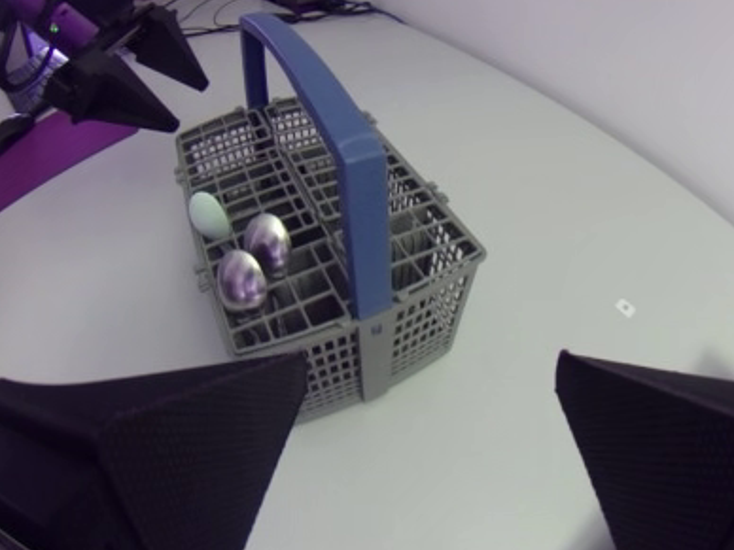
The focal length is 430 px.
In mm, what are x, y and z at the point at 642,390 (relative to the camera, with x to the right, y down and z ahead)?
(48, 21, 63)

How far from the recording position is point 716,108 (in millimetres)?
378

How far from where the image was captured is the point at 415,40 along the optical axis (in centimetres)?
72.2

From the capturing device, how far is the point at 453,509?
0.253 m

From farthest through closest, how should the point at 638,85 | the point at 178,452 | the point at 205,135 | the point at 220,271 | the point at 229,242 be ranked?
the point at 638,85, the point at 205,135, the point at 229,242, the point at 220,271, the point at 178,452

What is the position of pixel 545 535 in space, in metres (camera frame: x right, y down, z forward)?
(0.112, 0.180, 0.234)

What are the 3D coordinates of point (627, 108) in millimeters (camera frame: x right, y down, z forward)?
(364, -238, 498)

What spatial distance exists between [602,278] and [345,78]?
47.4 centimetres

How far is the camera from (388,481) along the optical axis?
10.53 inches

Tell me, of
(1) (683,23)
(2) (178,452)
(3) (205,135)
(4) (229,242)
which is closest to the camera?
(2) (178,452)

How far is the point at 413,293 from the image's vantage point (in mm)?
224

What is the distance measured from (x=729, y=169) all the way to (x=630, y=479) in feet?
1.855

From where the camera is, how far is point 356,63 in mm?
651

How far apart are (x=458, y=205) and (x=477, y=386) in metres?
0.201

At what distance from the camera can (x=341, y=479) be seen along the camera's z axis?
270 millimetres

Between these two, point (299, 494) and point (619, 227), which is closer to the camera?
point (299, 494)

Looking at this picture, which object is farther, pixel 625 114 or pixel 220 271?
pixel 625 114

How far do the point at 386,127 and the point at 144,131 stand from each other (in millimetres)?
352

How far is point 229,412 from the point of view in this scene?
0.070 meters

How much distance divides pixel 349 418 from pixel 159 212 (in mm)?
304

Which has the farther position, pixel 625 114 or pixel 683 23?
pixel 625 114

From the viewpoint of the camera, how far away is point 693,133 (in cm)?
42.5

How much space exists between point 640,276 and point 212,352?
0.403 m
